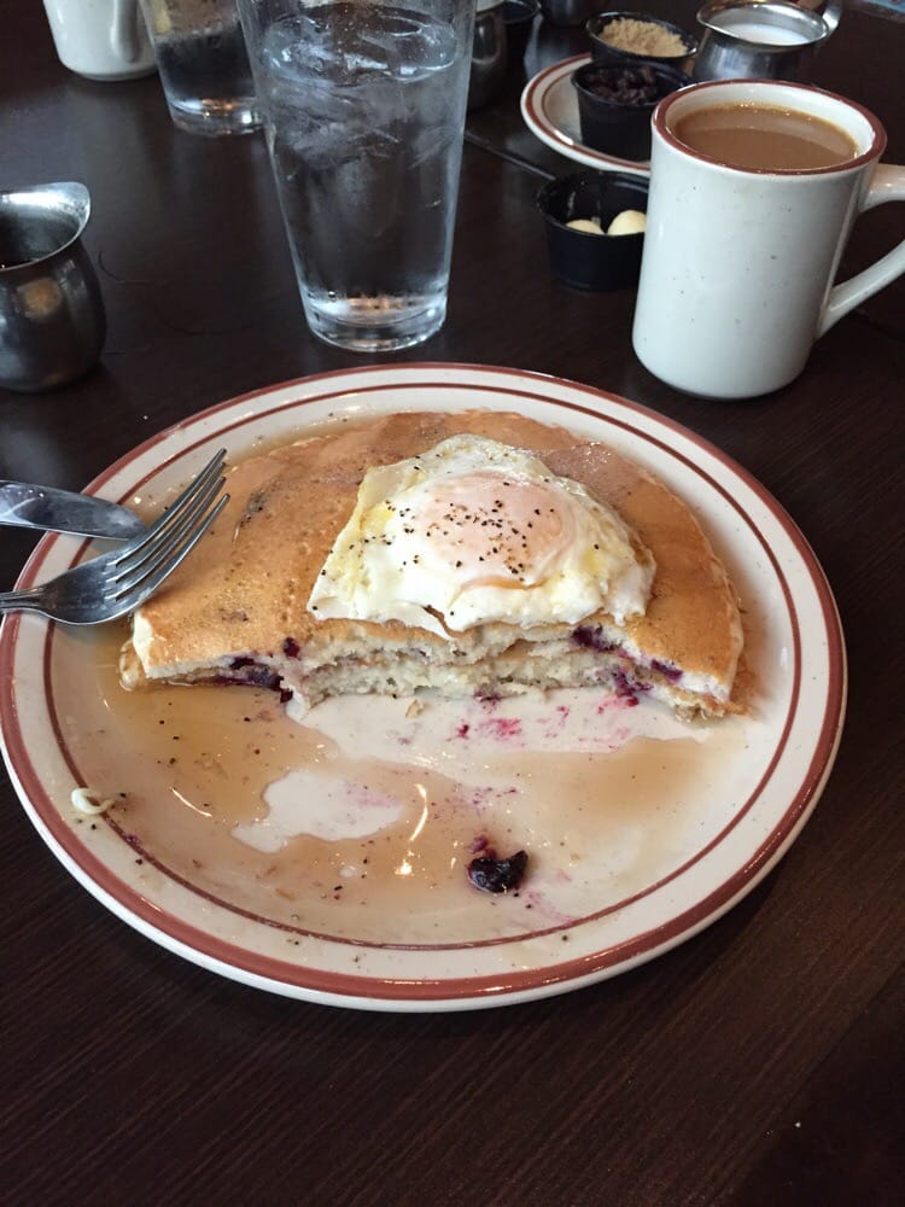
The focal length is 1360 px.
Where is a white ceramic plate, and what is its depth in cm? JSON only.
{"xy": [565, 118], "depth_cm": 69.4}
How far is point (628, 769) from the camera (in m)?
0.435
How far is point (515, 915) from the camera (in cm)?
39.5
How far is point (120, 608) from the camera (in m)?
0.457
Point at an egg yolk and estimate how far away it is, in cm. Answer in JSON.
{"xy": [488, 528], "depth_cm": 45.7}
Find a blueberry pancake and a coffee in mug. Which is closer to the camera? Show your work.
Blueberry pancake: at (449, 570), depth ≈ 45.2 cm
Coffee in mug: at (765, 136), depth ≈ 52.2 cm
Comparison: 45.2 < 52.2
Answer: blueberry pancake
